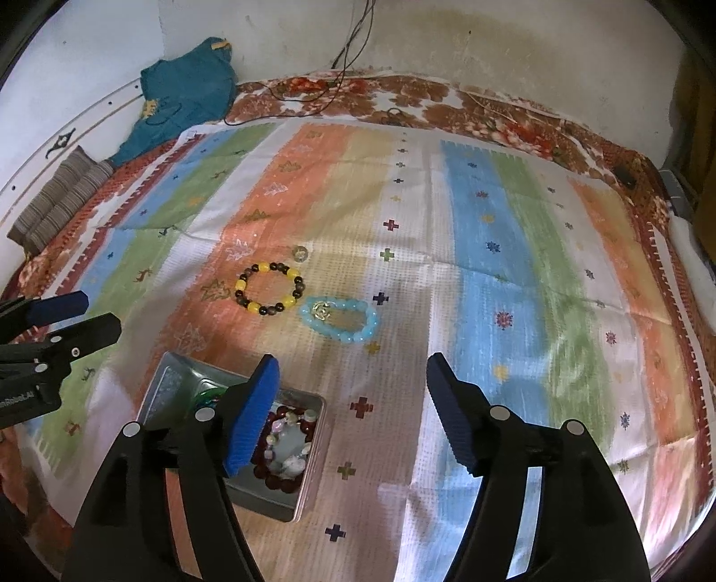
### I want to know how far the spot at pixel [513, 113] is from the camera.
56.4 cm.

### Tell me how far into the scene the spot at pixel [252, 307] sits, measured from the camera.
27.1 cm.

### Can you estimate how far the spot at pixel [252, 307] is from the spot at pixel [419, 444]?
20.5 cm.

